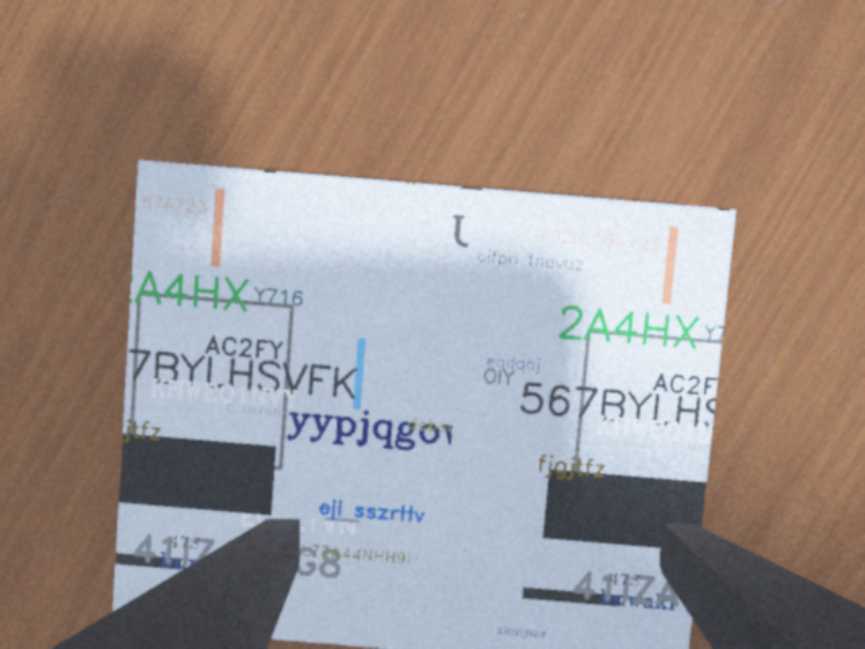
- Measured only along the gripper's pointing direction, how far away from the fingertips is the box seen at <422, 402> (meters)? Tell me briefly.
- 0.111 m forward.
- you're the gripper. is point <192, 3> less than 0.2 m from your fingertips? Answer yes or no.
- No
- how far should the hand go to the side and up or down to be in front of the box
(in meters) Reply in plain English.
- 0.012 m left and 0.006 m up to line up with the box.
- gap between jaw tips and point <230, 37> (meters)? Tell me briefly.
- 0.224 m, roughly.
- Move the jaws to point at point <529, 8>: how far each way (meters)? Answer in a sentence.
- I'd say 0.028 m right and 0.146 m up.
- Give the along-axis distance from the fingertip plane to point <529, 8>. (in meters) Tell me briefly.
- Close to 0.156 m.
